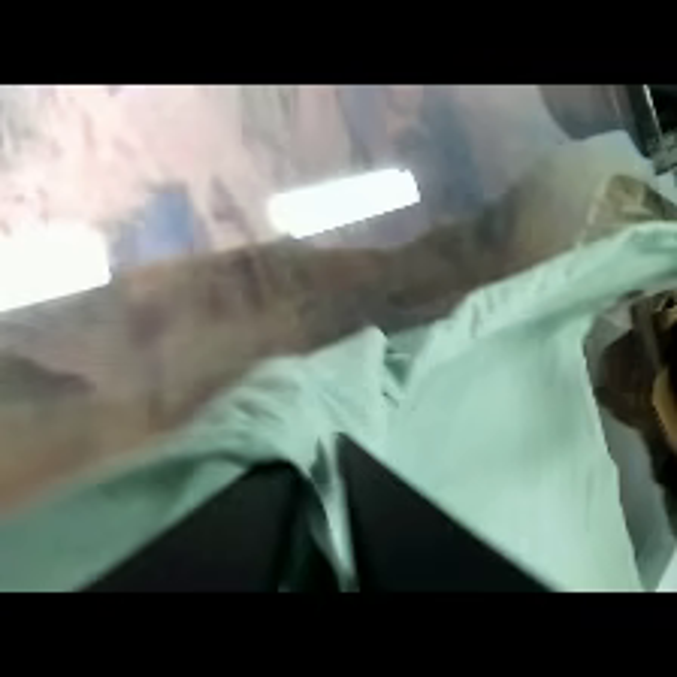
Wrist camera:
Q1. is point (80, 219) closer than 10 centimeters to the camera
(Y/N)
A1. N

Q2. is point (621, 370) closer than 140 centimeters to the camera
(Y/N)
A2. Y

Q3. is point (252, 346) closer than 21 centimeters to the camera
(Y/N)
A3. N

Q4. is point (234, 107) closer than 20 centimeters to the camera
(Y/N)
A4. N

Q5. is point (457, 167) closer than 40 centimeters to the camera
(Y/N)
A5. N

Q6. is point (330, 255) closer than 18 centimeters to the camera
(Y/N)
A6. N

